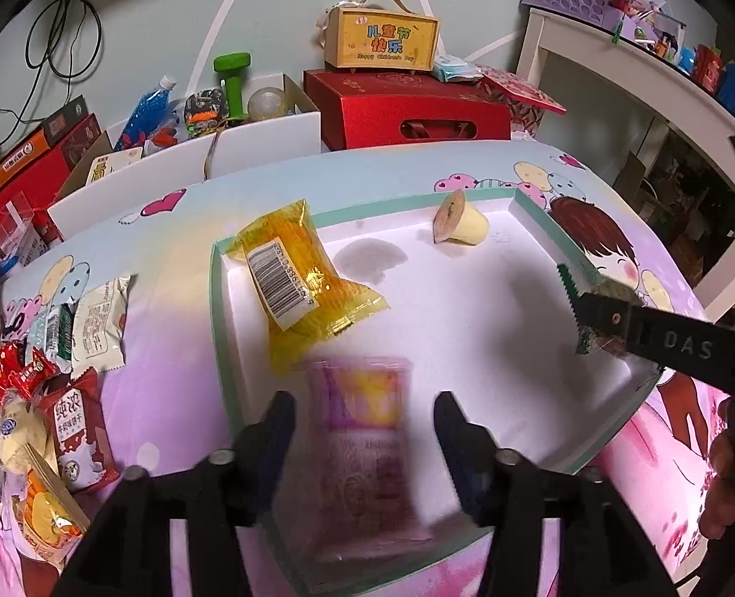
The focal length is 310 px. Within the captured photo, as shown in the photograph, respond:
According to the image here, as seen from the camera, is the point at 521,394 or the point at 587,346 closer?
the point at 587,346

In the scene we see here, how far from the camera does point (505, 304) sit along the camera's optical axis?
225 mm

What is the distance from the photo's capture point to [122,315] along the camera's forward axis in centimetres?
19.1

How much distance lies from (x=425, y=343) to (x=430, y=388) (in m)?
0.032

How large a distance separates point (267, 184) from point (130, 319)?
0.633 feet

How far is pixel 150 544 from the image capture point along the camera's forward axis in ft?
0.133

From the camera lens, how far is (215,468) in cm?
6.4

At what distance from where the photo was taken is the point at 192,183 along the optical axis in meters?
0.336

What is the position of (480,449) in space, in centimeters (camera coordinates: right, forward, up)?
(3.2, 7.4, -4.1)

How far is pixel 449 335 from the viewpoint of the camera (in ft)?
0.673

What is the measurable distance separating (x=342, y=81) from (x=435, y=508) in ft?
1.907

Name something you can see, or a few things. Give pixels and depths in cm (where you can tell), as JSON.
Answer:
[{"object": "white shelf", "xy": [640, 74]}, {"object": "yellow carton", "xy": [388, 39]}, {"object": "red gift box", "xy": [408, 109], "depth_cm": 41.7}, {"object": "pale jelly cup", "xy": [461, 220], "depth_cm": 23.2}, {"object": "yellow packet", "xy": [297, 285], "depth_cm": 16.4}]

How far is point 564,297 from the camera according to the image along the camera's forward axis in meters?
0.235

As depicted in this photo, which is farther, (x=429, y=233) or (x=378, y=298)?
(x=429, y=233)

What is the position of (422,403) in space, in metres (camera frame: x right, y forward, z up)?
(0.033, 0.176, -0.062)

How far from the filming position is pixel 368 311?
180mm

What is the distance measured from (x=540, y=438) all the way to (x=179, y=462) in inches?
8.92

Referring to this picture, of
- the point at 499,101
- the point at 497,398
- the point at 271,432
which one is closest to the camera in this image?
the point at 271,432
